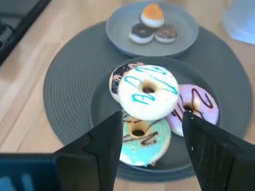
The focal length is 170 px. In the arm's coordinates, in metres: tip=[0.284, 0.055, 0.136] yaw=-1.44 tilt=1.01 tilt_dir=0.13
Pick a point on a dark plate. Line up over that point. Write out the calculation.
Dark plate: at (101, 108)
Going straight down, the gripper lands at: (145, 176)
Offset right in the image ≈ -0.066 m
Offset up in the image ≈ 0.095 m
Image right, in the arm's axes = (cos(yaw), sin(yaw)) = (cos(-1.44), sin(-1.44)) = (0.130, -0.991)
Image up, in the arm's axes = (-sin(yaw), cos(yaw)) = (0.991, 0.130)
Move = offset right × image right + offset up × image up = -0.066 × (0.130, -0.991) + 0.095 × (0.991, 0.130) = (0.086, 0.078) m
Goal = tip + move = (0.284, 0.055) + (0.086, 0.078) = (0.370, 0.133) m
Distance to move = √(0.086² + 0.078²) = 0.116 m
Lined up already (within 0.02 m)? 0.116 ≥ 0.02, so no
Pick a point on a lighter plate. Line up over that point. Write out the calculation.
Lighter plate: at (183, 38)
Going straight down, the gripper lands at: (145, 176)
Offset right in the image ≈ 0.088 m
Offset up in the image ≈ 0.269 m
Image right, in the arm's axes = (cos(yaw), sin(yaw)) = (cos(-1.44), sin(-1.44)) = (0.130, -0.991)
Image up, in the arm's axes = (-sin(yaw), cos(yaw)) = (0.991, 0.130)
Move = offset right × image right + offset up × image up = 0.088 × (0.130, -0.991) + 0.269 × (0.991, 0.130) = (0.278, -0.052) m
Goal = tip + move = (0.284, 0.055) + (0.278, -0.052) = (0.562, 0.003) m
Distance to move = √(0.278² + (-0.052)²) = 0.283 m
Lined up already (within 0.02 m)? 0.283 ≥ 0.02, so no
